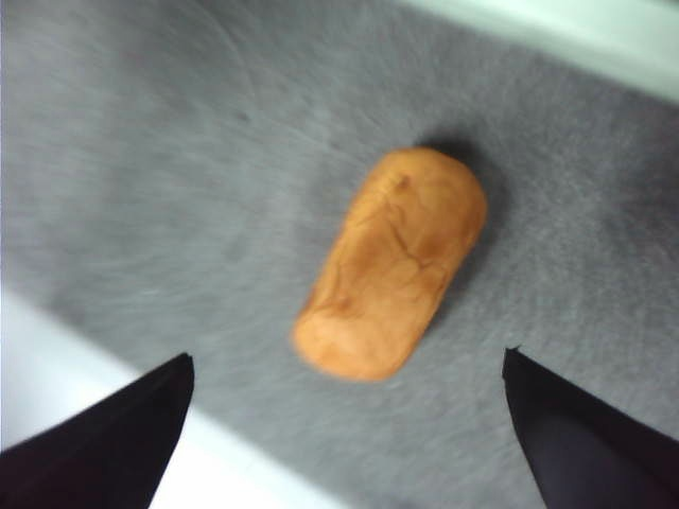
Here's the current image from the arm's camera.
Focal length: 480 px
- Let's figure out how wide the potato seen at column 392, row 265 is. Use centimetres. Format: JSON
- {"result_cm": 4.3}
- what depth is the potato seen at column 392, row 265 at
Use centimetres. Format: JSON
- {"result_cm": 16.1}
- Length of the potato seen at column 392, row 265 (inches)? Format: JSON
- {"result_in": 3.7}
